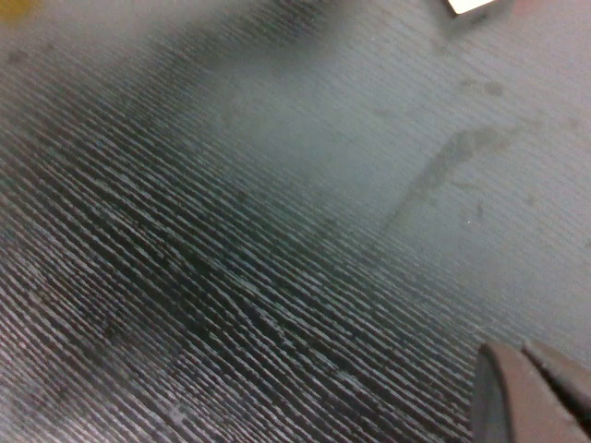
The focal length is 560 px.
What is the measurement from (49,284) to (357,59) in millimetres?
219

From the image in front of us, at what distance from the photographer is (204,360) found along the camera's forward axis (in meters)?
0.292

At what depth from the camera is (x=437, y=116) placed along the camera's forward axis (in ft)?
1.079

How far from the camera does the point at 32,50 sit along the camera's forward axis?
1.130 feet

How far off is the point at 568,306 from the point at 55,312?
0.271m

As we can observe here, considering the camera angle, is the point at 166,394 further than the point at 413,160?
No

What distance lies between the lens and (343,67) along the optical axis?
1.111 feet

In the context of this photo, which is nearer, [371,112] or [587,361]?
[587,361]

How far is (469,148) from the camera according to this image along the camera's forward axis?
12.73 inches

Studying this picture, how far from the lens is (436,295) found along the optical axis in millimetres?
299

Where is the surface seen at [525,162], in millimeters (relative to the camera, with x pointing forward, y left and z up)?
(320, -131, 40)

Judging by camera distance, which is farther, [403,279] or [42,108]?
[42,108]

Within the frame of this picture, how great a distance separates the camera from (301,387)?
0.287 metres

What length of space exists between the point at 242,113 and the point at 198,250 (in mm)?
86

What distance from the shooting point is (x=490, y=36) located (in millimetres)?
343

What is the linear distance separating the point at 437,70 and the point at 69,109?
0.720ft

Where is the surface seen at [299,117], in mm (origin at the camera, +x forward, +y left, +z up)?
(330, -3, 68)

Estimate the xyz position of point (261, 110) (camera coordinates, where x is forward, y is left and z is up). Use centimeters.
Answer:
(33.1, 1.9, 7.3)

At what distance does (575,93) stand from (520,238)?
0.098 m

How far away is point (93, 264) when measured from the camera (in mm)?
307

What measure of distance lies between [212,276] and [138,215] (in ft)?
0.182
